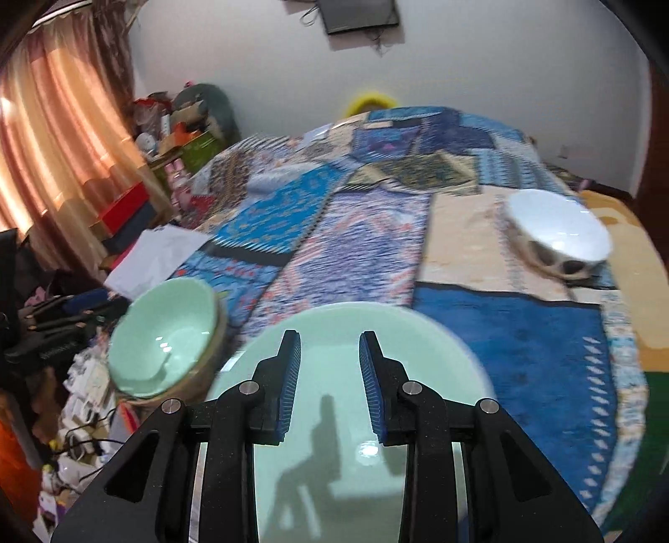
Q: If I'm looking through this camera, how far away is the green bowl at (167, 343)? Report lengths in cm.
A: 25.2
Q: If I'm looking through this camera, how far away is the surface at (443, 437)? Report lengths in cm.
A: 5.3
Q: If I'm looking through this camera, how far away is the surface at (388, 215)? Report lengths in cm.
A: 33.1
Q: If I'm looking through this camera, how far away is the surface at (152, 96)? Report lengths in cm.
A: 117.0
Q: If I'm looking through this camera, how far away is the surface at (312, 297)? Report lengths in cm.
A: 25.7
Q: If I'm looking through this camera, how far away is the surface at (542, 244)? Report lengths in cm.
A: 18.3
